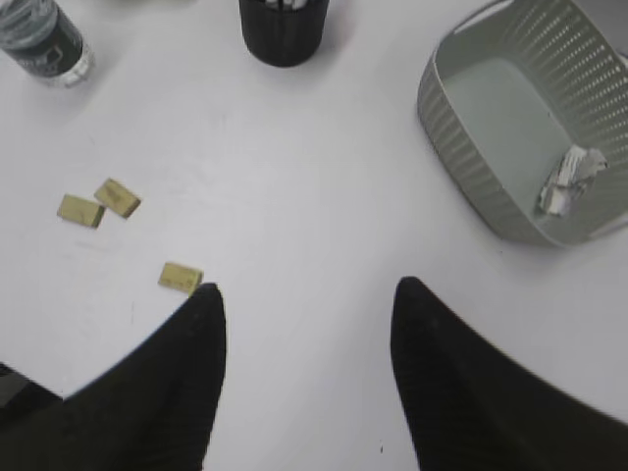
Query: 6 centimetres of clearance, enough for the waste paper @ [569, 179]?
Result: yes
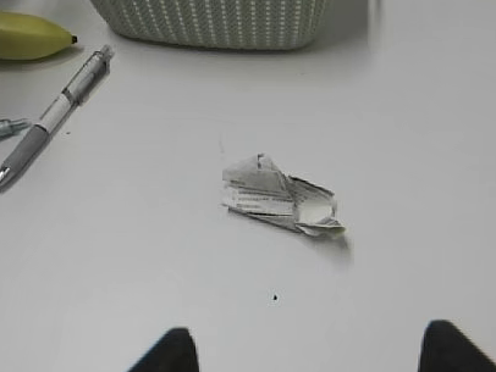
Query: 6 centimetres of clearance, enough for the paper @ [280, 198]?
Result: yes
